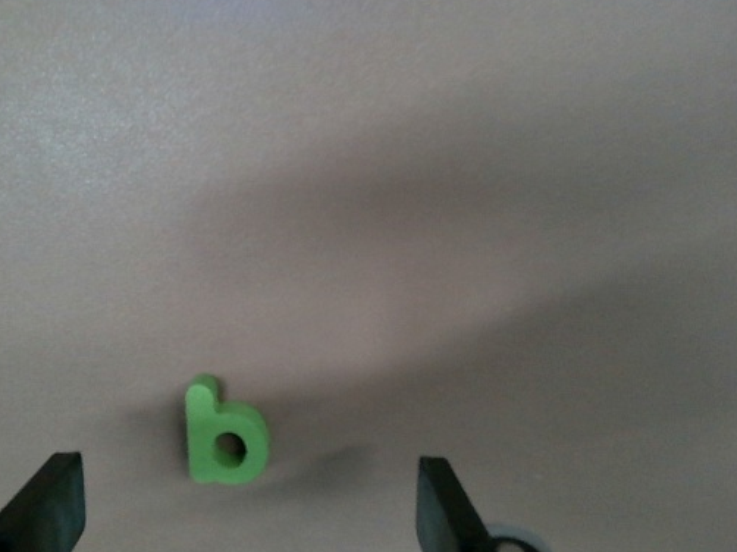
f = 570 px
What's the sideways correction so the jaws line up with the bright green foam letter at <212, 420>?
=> 0.013 m left
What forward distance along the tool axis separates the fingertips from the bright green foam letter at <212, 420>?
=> 0.007 m
